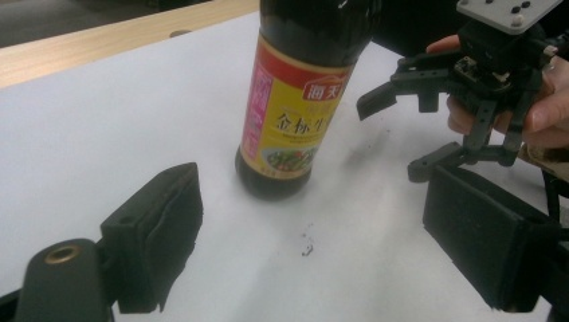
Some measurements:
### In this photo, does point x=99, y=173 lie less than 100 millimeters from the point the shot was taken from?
No

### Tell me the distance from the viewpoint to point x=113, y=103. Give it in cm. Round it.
28 centimeters

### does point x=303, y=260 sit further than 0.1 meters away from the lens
Yes

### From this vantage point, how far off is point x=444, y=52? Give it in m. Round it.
0.25 meters

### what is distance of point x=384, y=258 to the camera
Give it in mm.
236 millimeters

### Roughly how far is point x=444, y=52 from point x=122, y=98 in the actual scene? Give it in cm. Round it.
31 centimeters

